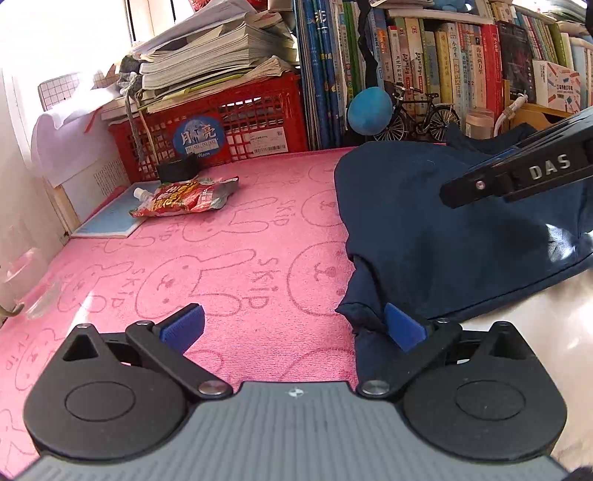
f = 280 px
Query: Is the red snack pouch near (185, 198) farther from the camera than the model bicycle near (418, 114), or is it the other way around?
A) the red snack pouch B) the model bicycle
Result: B)
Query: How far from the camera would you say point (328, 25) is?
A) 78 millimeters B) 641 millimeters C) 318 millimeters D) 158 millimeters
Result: C)
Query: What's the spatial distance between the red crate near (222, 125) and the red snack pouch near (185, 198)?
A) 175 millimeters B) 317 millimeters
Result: A)
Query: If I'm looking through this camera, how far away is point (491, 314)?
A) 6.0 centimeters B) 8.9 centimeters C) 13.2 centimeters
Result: C)
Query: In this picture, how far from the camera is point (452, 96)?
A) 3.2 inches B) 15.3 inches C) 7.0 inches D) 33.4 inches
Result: B)
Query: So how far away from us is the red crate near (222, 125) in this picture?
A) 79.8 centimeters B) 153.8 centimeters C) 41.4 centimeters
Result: C)
